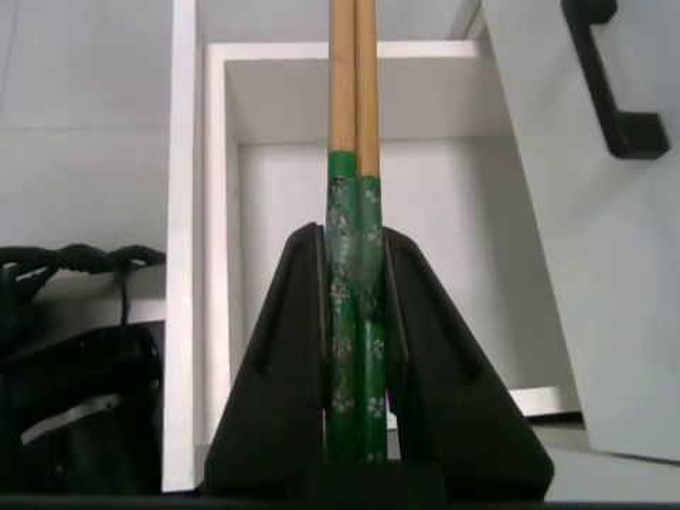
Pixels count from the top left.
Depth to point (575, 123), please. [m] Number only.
0.27

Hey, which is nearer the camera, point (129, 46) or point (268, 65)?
point (268, 65)

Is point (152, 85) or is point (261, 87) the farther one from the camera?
point (152, 85)

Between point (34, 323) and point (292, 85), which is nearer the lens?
point (292, 85)

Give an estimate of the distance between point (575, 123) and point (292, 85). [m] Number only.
0.24

